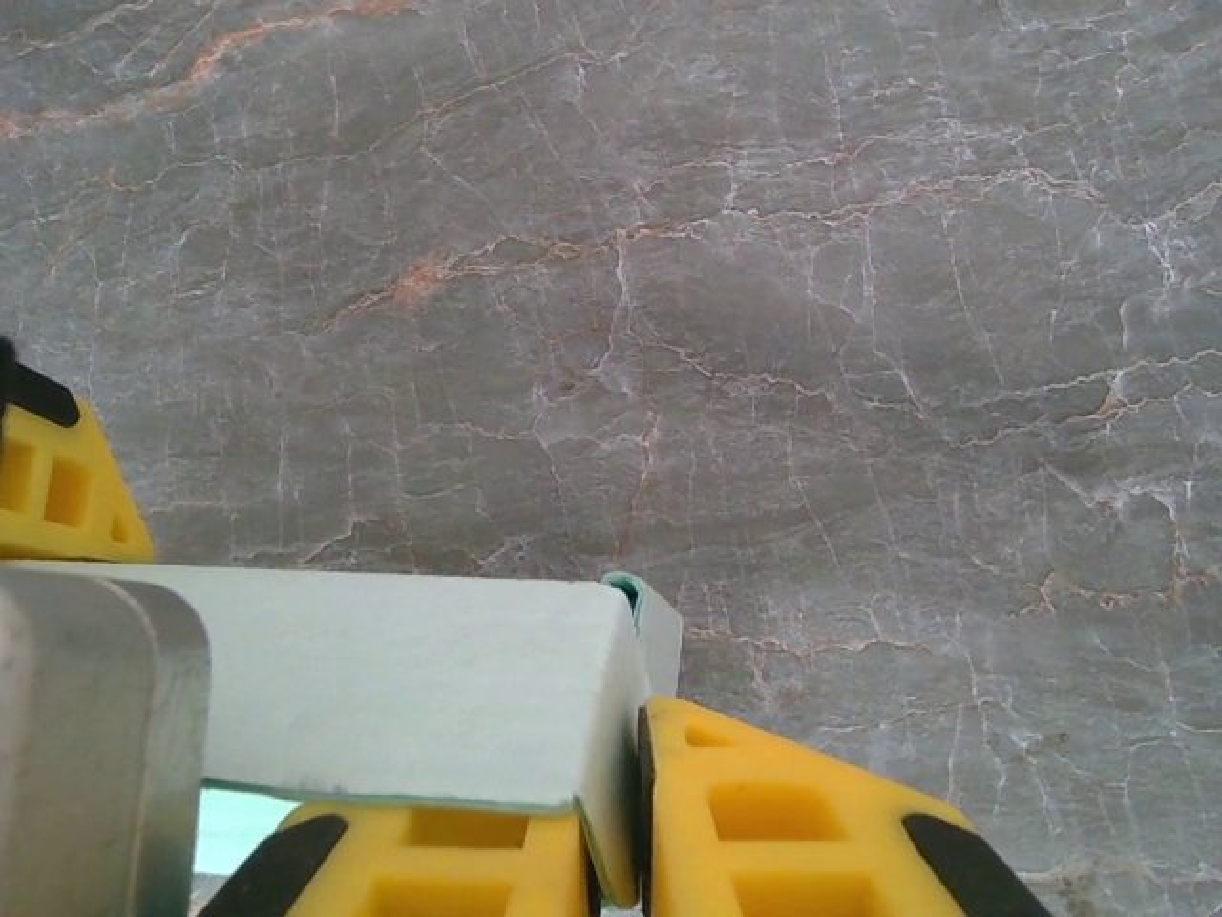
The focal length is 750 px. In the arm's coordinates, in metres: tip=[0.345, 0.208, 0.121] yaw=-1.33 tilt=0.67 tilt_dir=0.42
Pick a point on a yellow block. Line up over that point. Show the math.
Yellow block: pixel (58, 476)
Spot straight below the gripper: (621, 733)
Offset right in the image ≈ -0.094 m
Offset up in the image ≈ 0.036 m
Image right, in the arm's axes = (cos(yaw), sin(yaw)) = (cos(-1.33), sin(-1.33)) = (0.238, -0.971)
Image up, in the arm's axes = (-sin(yaw), cos(yaw)) = (0.971, 0.238)
Move = offset right * image right + offset up * image up = -0.094 * (0.238, -0.971) + 0.036 * (0.971, 0.238) = (0.013, 0.100) m
New position = tip + move = (0.345, 0.208) + (0.013, 0.100) = (0.358, 0.308) m
Distance to move = sqrt(0.013^2 + 0.100^2) = 0.101 m
Lined up already (within 0.02 m)? 0.101 >= 0.02, so no
